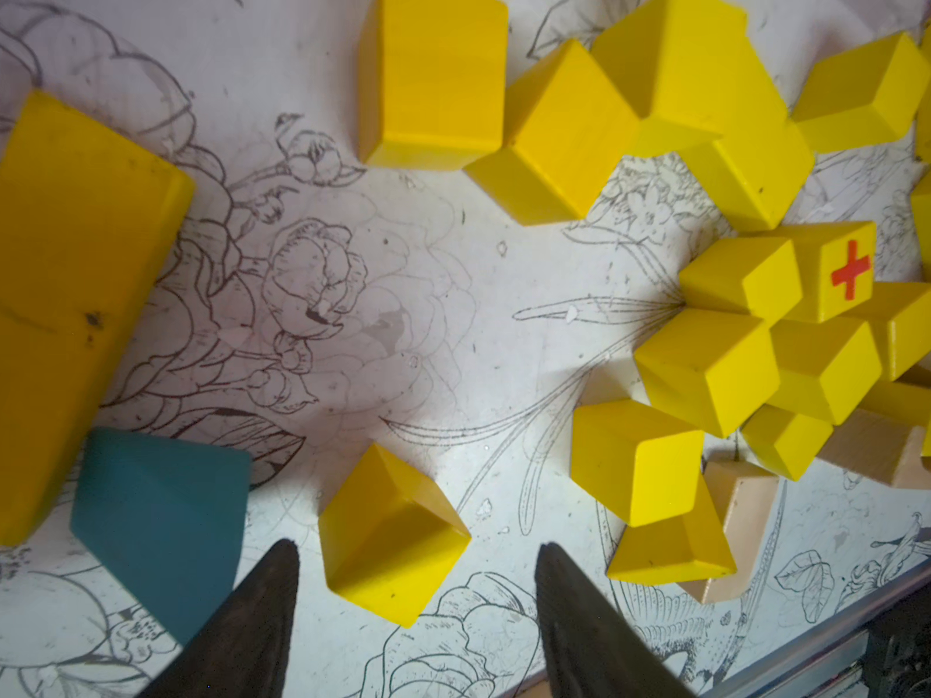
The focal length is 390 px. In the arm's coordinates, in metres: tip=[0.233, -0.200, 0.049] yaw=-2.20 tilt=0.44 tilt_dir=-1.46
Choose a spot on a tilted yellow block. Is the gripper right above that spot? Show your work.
Tilted yellow block: at (395, 538)
Going straight down, the gripper lands at: (407, 536)
Gap right in the picture ≈ -0.003 m
Gap up in the picture ≈ 0.000 m
Picture right, in the arm's axes = (cos(yaw), sin(yaw)) = (cos(-2.20), sin(-2.20)) = (-0.589, -0.808)
Picture up, in the arm's axes = (-sin(yaw), cos(yaw)) = (0.808, -0.589)
Move = gap right × picture right + gap up × picture up = -0.003 × (-0.589, -0.808) + 0.000 × (0.808, -0.589) = (0.002, 0.002) m
Goal = tip + move = (0.233, -0.200) + (0.002, 0.002) = (0.235, -0.198) m
Length of the move = √(0.002² + 0.002²) = 0.003 m
Lined up (within 0.02 m)? 0.003 < 0.02, so yes
